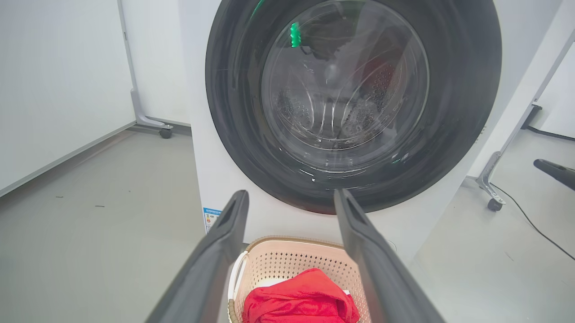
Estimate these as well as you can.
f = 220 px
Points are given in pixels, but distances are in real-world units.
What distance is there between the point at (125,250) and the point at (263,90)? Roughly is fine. approx. 0.49 m
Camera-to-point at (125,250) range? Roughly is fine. approx. 0.50 m
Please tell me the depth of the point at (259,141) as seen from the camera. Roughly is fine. approx. 0.46 m
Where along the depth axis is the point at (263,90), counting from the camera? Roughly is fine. approx. 0.43 m
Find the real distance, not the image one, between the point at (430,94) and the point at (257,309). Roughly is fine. approx. 0.50 m
